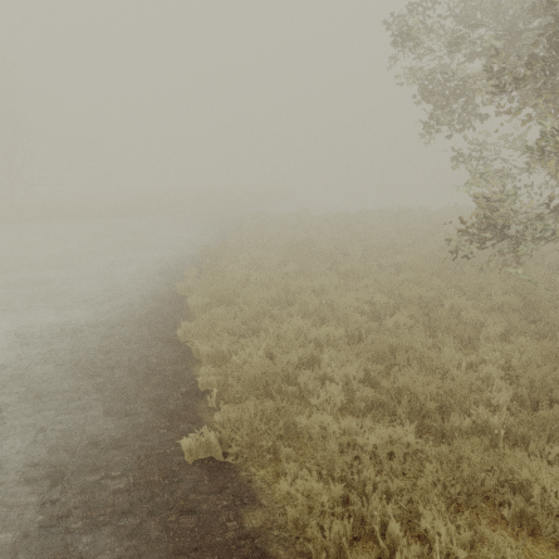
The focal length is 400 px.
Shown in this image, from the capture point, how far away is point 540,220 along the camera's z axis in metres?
8.33

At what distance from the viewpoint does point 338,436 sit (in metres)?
4.69

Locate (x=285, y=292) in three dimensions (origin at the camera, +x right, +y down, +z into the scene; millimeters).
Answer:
(119, 249, 9925)

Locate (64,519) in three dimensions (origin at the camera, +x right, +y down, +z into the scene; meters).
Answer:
(-2.18, 2.38, 4.21)

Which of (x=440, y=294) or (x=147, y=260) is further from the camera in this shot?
(x=147, y=260)

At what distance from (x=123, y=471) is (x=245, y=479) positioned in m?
1.43

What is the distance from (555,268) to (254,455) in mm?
10330

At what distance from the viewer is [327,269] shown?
1238 centimetres

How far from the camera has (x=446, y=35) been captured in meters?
9.97

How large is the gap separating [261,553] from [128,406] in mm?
3025

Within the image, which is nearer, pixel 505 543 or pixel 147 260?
pixel 505 543

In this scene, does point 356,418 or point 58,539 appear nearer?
point 58,539

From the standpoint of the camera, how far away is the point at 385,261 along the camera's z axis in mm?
12197

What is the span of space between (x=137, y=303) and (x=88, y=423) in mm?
5063

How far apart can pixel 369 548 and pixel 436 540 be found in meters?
0.71

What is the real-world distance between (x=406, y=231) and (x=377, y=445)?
12.7 metres

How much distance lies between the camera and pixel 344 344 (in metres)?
7.69

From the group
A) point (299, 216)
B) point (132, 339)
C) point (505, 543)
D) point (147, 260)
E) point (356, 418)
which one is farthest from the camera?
point (299, 216)

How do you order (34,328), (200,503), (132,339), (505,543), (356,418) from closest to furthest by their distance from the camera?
1. (505,543)
2. (200,503)
3. (356,418)
4. (132,339)
5. (34,328)

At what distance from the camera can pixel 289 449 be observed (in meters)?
4.80

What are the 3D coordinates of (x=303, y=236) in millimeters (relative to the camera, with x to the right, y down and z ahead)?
(915, -1800, 16220)
